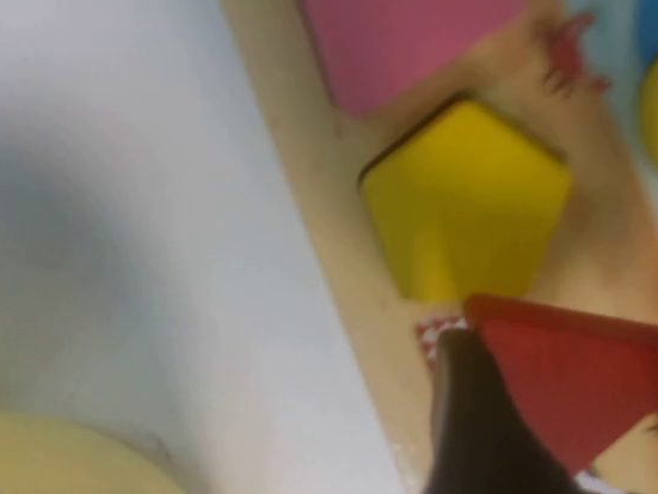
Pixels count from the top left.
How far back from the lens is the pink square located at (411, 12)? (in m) I'd estimate 0.130 m.
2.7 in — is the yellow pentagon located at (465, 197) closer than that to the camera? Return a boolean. False
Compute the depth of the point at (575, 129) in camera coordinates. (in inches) Estimated at 5.7 in.
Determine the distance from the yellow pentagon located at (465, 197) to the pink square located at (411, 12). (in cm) ~3.6 cm
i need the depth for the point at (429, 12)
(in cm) The camera is 13.1 cm from the point at (429, 12).
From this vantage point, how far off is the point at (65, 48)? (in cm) Depth: 14.5 cm.
